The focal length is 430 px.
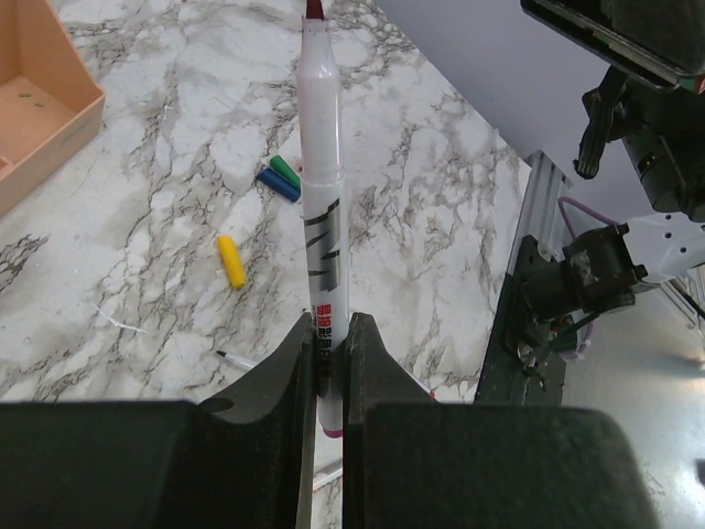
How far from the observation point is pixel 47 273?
27.1cm

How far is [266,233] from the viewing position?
0.374m

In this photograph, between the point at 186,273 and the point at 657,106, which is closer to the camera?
the point at 657,106

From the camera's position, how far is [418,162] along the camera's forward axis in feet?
1.764

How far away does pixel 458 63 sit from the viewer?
26.51 inches

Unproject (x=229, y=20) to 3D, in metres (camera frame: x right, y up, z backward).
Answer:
(-0.132, 0.259, -0.444)

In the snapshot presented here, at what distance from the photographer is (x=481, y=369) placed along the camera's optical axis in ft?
1.537

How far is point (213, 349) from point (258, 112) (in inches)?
9.32

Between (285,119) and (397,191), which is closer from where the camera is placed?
(285,119)

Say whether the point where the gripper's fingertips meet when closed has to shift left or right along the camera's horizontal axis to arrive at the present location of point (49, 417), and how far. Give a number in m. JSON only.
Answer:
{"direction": "left", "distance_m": 0.017}

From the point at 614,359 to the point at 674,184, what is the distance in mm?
500

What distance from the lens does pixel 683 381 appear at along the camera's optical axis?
2.410ft

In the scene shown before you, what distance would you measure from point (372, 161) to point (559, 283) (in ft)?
0.859

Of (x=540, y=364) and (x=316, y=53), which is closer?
(x=316, y=53)

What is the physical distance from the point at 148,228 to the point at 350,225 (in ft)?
0.620

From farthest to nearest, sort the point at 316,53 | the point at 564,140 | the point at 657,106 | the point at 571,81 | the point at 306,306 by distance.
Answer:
the point at 564,140 → the point at 571,81 → the point at 306,306 → the point at 657,106 → the point at 316,53

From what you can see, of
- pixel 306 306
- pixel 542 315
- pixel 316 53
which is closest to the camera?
pixel 316 53

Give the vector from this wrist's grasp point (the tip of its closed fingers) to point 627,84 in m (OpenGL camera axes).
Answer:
(0.122, 0.098, -0.033)

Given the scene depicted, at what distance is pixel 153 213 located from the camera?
1.065ft

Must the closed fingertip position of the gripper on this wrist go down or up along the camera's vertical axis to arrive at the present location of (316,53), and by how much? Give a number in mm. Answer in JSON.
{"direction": "up", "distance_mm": 56}

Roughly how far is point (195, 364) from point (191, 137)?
0.193 metres

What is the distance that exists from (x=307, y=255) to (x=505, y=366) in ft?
1.446

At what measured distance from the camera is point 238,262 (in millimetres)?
340

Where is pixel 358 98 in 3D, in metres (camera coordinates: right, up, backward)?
(0.002, 0.206, -0.518)

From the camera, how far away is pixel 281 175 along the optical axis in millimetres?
393

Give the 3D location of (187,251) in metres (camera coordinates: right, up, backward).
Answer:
(-0.129, 0.014, -0.329)

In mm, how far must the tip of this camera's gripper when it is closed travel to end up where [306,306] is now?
224
